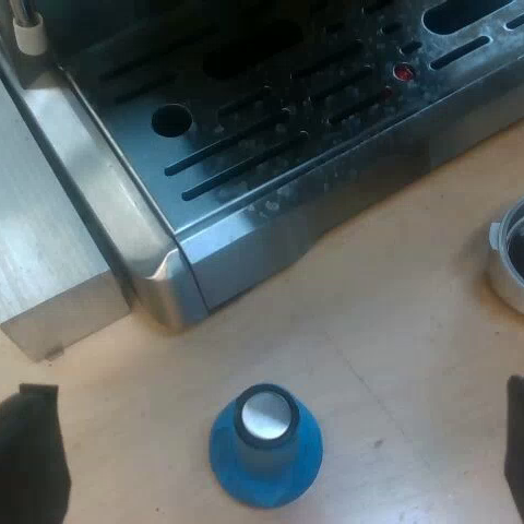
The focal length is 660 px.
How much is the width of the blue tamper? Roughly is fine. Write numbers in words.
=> forty-nine millimetres
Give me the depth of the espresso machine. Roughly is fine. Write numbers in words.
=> three hundred seven millimetres
